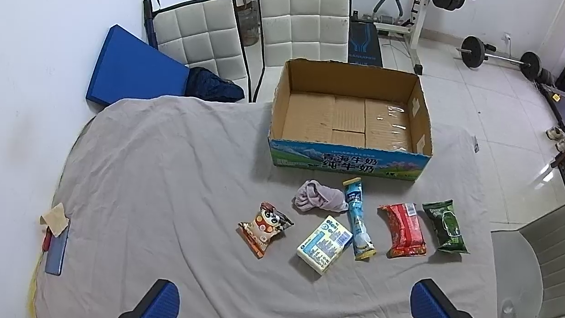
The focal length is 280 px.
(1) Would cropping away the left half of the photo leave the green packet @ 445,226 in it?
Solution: Yes.
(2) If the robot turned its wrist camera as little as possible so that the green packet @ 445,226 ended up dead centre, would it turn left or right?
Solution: Right.
